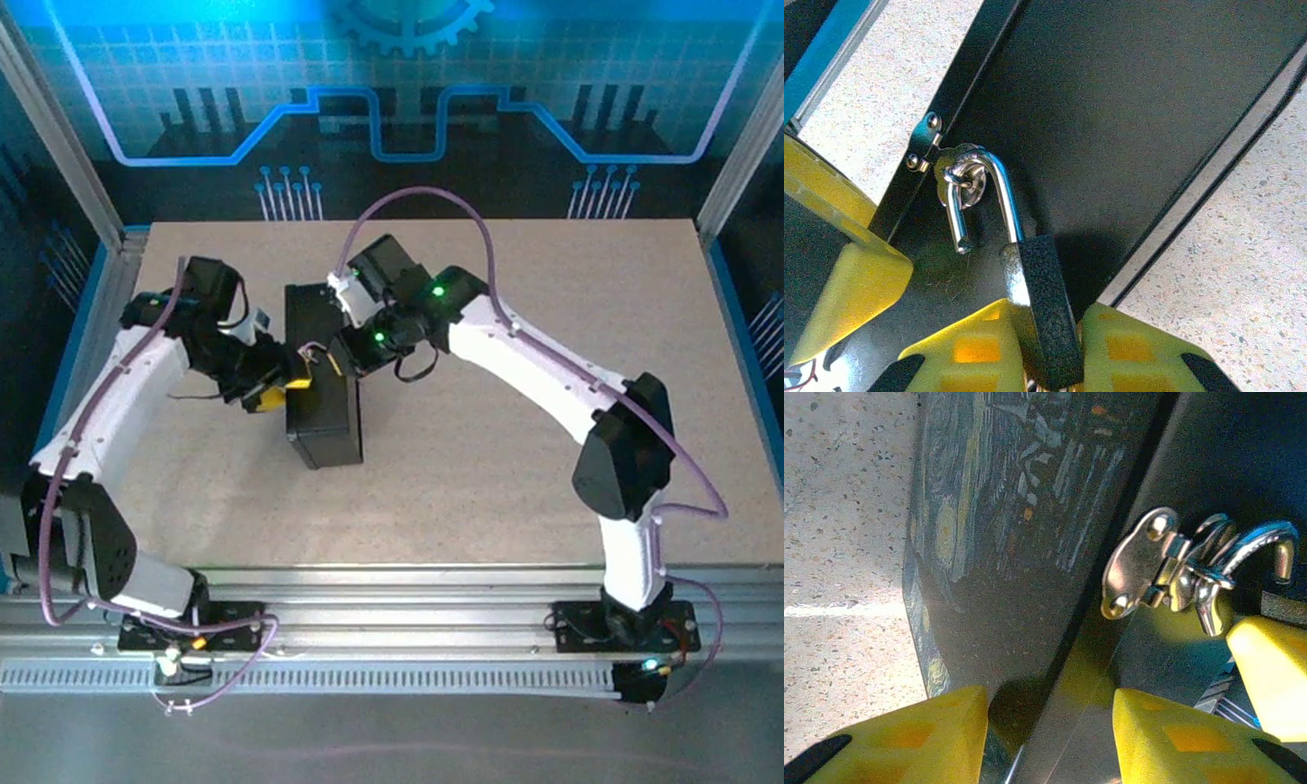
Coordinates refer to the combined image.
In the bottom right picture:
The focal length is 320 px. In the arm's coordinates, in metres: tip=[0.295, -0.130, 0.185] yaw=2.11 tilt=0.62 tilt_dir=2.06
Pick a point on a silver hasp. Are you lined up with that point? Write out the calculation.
Silver hasp: at (1144, 567)
Spot straight below the gripper: (1049, 704)
Error right in the picture ≈ 0.015 m
Error up in the picture ≈ 0.046 m
Picture right, in the arm's axes = (cos(yaw), sin(yaw)) = (cos(2.11), sin(2.11)) = (-0.513, 0.858)
Picture up, in the arm's axes = (-sin(yaw), cos(yaw)) = (-0.858, -0.513)
Move = error right × picture right + error up × picture up = 0.015 × (-0.513, 0.858) + 0.046 × (-0.858, -0.513) = (-0.047, -0.011) m
Goal = tip + move = (0.295, -0.130) + (-0.047, -0.011) = (0.248, -0.141) m
Distance to move = √((-0.047)² + (-0.011)²) = 0.048 m
Lined up (within 0.02 m)? 0.048 ≥ 0.02, so no
